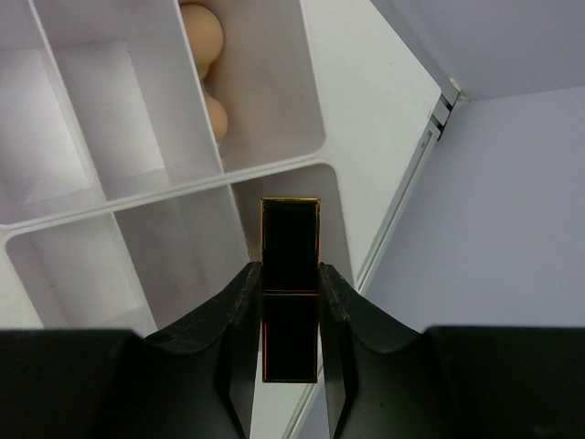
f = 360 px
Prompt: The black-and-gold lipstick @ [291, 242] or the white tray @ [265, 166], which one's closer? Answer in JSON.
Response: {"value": "black-and-gold lipstick"}

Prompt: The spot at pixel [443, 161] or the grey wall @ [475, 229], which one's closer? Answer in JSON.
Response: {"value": "grey wall @ [475, 229]"}

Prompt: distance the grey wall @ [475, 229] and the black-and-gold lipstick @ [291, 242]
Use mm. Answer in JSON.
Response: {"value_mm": 311}

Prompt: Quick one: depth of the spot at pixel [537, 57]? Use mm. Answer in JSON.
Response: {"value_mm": 354}

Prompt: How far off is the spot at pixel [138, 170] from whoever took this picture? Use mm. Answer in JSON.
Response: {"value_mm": 247}

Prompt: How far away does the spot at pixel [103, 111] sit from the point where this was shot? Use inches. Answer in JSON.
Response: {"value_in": 9.1}

